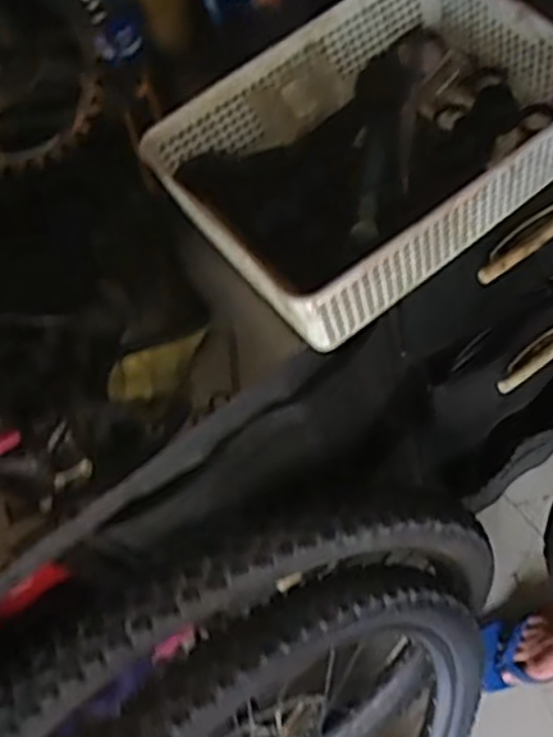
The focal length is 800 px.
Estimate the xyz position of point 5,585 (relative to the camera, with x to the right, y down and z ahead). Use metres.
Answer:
(-0.197, 0.160, 0.627)

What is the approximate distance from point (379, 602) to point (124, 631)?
0.267 meters

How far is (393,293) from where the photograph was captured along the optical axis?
0.623 m

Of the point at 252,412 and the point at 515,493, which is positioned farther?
the point at 515,493

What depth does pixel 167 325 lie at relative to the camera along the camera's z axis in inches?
26.02

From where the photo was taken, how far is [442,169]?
689mm

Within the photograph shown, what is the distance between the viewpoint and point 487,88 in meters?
0.695

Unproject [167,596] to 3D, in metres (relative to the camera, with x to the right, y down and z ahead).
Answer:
(-0.095, 0.204, 0.741)

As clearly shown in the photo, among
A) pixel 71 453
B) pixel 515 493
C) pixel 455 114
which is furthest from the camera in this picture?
pixel 515 493

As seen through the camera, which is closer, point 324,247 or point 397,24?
point 324,247

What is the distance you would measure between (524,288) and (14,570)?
0.614 m

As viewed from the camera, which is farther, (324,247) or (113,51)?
(113,51)

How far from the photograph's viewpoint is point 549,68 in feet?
2.192

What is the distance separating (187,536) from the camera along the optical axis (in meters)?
0.812

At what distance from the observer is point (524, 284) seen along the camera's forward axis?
914 mm

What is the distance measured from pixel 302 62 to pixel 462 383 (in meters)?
0.393

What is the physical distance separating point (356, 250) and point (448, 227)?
8.0 cm

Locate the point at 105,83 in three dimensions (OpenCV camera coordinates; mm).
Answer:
(-112, -191, 551)

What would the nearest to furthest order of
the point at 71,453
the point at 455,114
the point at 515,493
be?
1. the point at 71,453
2. the point at 455,114
3. the point at 515,493

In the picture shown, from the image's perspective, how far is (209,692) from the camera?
730 mm

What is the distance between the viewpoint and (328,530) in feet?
2.609

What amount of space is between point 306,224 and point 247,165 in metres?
0.099

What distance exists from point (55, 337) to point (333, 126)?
31.0cm
